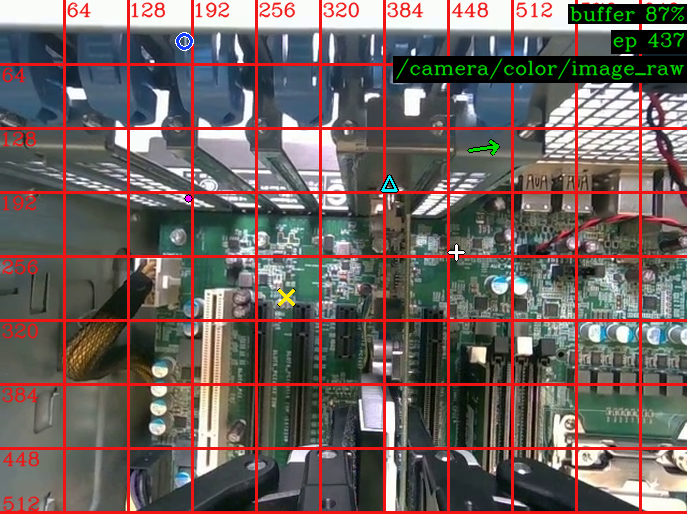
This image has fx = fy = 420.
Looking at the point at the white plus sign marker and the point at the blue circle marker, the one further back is the point at the white plus sign marker.
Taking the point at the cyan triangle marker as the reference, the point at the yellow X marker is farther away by 79 millimetres.
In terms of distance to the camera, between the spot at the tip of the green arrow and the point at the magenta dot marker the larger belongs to the point at the magenta dot marker.
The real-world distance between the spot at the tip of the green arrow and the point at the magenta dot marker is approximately 127 millimetres.
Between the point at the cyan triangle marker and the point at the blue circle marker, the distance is 68 millimetres.
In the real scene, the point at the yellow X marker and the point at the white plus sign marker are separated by 86 millimetres, point to point.
